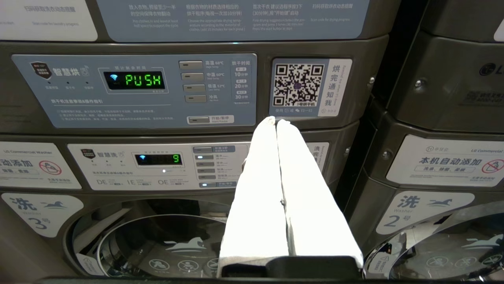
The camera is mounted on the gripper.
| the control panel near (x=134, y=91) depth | 32.5 cm |
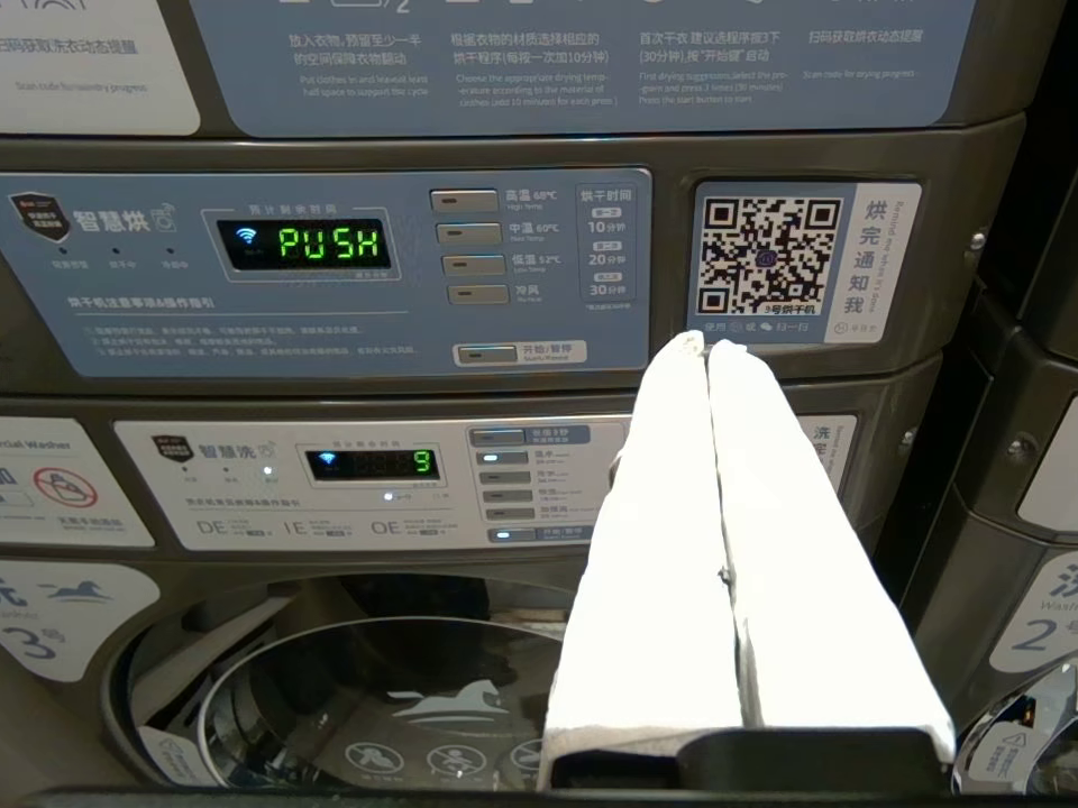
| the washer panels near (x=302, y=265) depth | 32.6 cm |
